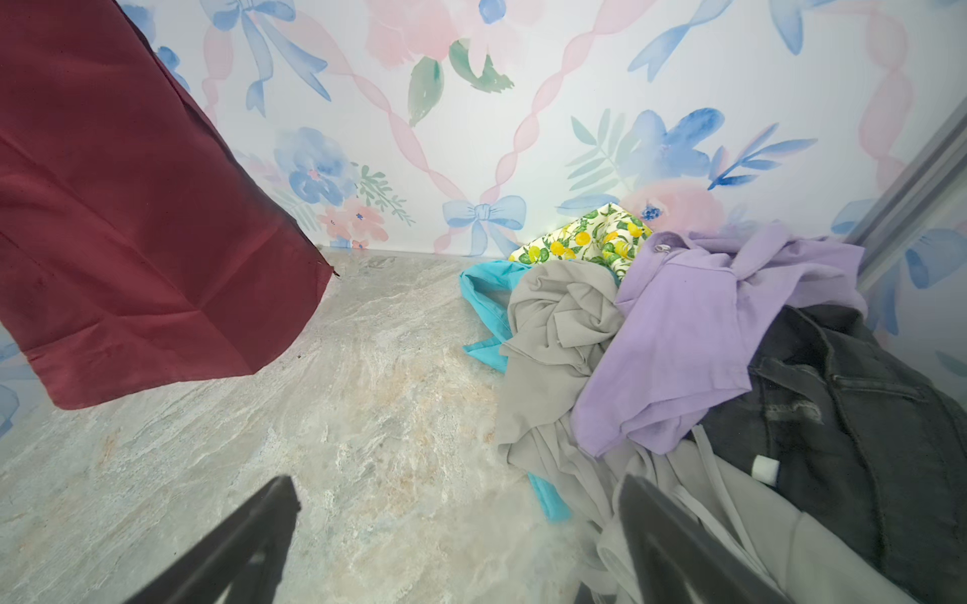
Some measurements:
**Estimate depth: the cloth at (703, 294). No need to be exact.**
303 mm

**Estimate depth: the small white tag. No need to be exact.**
267 mm

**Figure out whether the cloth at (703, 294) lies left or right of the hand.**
right

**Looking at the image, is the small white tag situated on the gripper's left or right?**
right

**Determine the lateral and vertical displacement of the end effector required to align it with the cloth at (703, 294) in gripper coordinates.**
224 mm to the right and 44 mm down

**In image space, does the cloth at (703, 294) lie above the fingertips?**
yes

